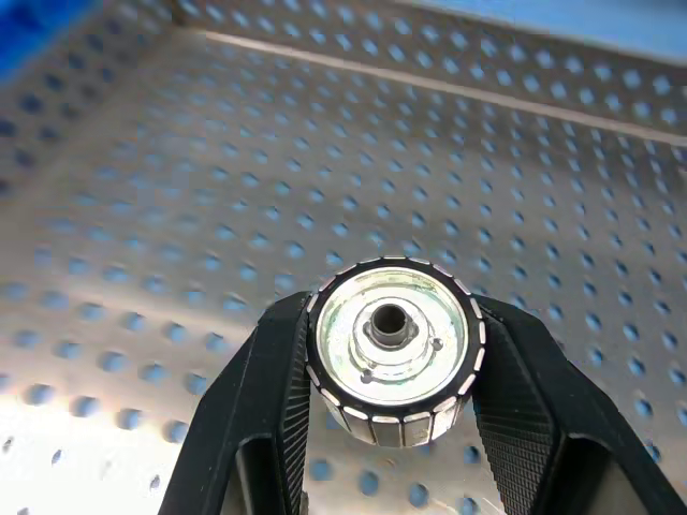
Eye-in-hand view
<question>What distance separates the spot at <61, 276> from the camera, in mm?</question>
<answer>162 mm</answer>
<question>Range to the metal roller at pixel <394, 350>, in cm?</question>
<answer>8.2 cm</answer>
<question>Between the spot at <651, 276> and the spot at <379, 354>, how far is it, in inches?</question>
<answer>6.8 in</answer>
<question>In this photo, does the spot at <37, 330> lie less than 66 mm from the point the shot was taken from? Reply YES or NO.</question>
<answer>NO</answer>
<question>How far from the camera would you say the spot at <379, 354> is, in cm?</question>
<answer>8.2 cm</answer>
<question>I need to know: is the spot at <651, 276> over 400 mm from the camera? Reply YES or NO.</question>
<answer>NO</answer>
